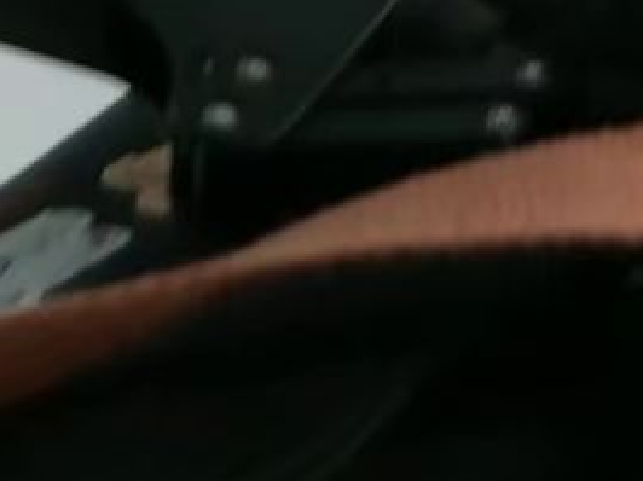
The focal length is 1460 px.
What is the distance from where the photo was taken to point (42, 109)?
0.79 metres

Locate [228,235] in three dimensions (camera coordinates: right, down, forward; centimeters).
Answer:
(-1.3, -0.1, 20.6)

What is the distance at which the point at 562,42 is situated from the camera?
214 mm

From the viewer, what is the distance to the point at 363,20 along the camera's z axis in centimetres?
20.2

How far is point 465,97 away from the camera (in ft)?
0.67

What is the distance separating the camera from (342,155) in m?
0.20

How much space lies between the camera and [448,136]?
19.9cm

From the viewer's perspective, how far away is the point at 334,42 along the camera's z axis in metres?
0.20

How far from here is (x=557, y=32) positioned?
8.49 inches

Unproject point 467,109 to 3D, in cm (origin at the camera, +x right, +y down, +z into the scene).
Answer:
(1.9, -1.7, 20.2)
